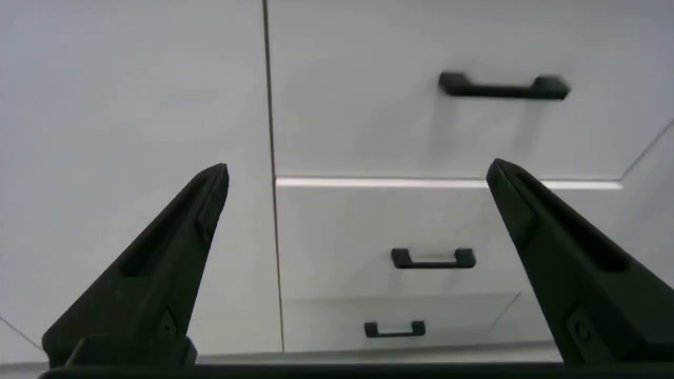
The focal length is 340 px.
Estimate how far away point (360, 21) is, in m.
0.252
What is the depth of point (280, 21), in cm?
24.6
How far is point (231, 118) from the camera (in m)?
0.291
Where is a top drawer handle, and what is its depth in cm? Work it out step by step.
Position in the image: (503, 91)
Opposite edges: (438, 83), (570, 88)
Size in pixels = √((570 - 438)² + (88 - 83)²) = 132 px
Actual size ≈ 11.6 cm
Distance from the camera = focal length · actual size / size in pixels = 340 · 11.6 / 132 = 29.9 cm
